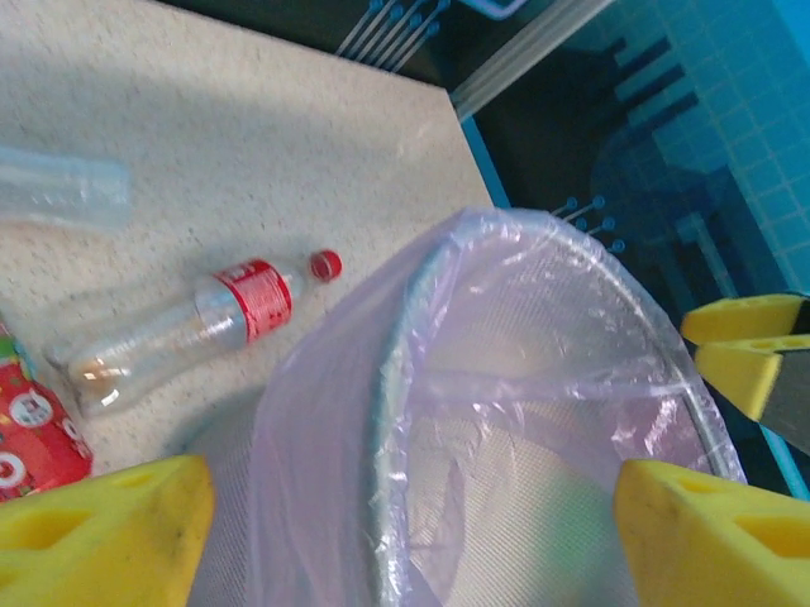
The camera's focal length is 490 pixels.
**Looking at the gripper camera image, is the red cap at column 324, row 262 wider than 2.8 inches?
A) Yes B) No**
B

**Someone wants to drag the red cap at column 324, row 262 to the red-labelled bottle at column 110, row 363. Do they drag it right or left in the picture?
A) right B) left**
B

**Locate the red-labelled bottle first; is the red label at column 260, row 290 on its left or right side in the image?
A) left B) right**
B

**For reaching the red-labelled bottle, does the red cap at column 324, row 262 go up or down in the picture?
A) down B) up**
A

